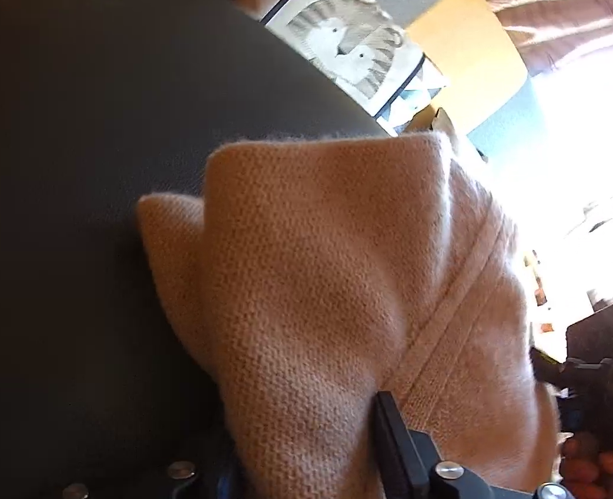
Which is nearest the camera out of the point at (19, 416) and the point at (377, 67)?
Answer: The point at (19, 416).
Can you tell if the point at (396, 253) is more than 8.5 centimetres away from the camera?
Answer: Yes.
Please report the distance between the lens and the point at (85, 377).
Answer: 8.8 centimetres.
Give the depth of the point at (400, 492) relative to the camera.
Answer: 7.1 centimetres.
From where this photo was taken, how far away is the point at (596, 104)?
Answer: 116.2 centimetres.
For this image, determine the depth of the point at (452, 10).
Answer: 74.9 centimetres.
